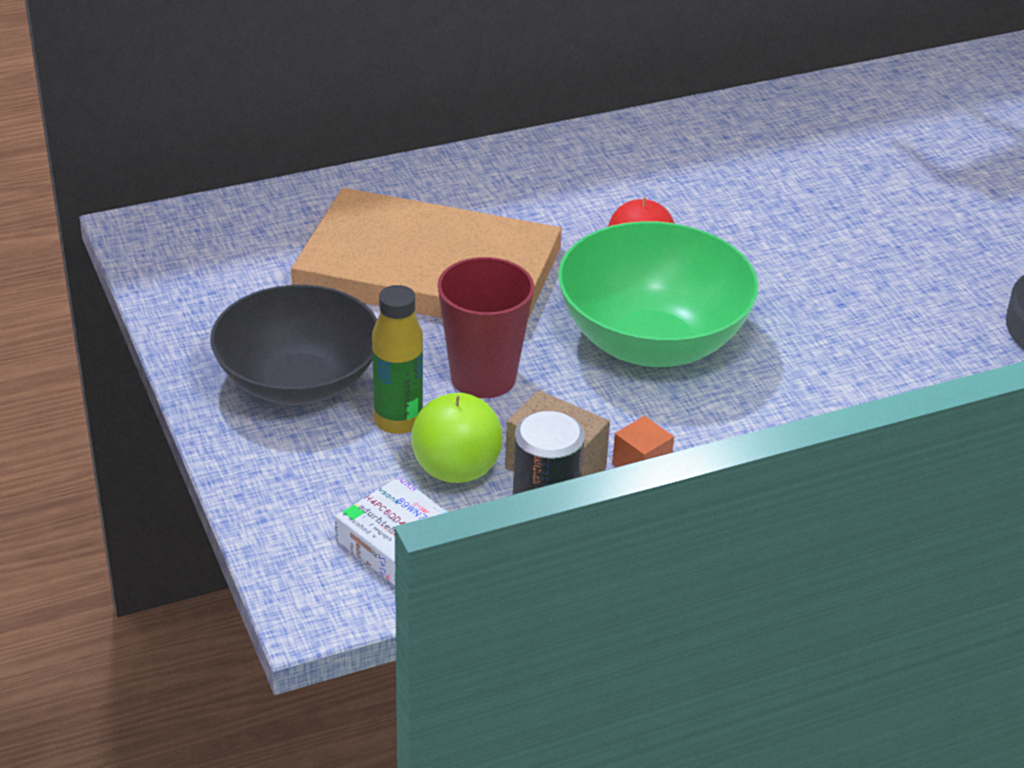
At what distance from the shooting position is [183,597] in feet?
7.77

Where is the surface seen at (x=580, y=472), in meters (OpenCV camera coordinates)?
(0.053, 0.068, 1.471)

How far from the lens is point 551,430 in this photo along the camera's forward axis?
1.46 meters

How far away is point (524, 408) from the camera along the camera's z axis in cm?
160.1

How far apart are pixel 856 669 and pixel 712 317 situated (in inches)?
26.09

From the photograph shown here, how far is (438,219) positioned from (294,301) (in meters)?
0.20

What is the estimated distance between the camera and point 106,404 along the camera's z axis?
7.018 ft

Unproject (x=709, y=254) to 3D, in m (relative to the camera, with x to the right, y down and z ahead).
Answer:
(0.184, -0.121, 1.786)

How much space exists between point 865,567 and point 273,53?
1063mm

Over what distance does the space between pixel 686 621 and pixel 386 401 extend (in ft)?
2.04

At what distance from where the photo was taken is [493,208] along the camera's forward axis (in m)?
1.92

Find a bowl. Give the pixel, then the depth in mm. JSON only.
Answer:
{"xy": [657, 291], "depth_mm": 1803}

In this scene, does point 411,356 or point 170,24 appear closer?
point 411,356

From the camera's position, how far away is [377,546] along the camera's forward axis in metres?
1.51

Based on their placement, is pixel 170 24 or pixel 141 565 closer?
pixel 170 24

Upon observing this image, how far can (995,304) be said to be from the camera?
182.4cm

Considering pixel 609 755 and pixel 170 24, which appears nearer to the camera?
pixel 609 755

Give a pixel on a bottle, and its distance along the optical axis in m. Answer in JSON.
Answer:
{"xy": [397, 361], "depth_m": 1.602}

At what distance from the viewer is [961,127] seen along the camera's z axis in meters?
2.07
